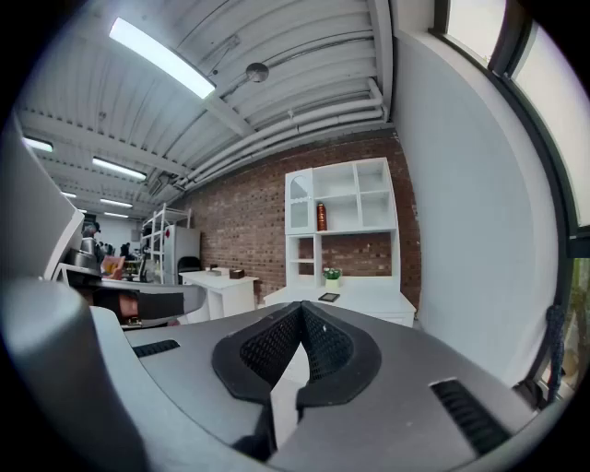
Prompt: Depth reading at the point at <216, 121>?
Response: approx. 1.49 metres

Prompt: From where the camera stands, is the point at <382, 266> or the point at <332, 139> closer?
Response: the point at <382, 266>

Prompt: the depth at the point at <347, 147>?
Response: approx. 1.48 metres

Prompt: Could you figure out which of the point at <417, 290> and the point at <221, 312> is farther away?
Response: the point at <221, 312>

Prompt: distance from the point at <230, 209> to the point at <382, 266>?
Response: approx. 2.28 metres

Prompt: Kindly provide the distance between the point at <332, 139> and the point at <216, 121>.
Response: approx. 1.68 metres

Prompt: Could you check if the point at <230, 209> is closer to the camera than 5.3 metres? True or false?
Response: true

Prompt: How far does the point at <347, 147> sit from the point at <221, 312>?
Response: approx. 2.42 metres

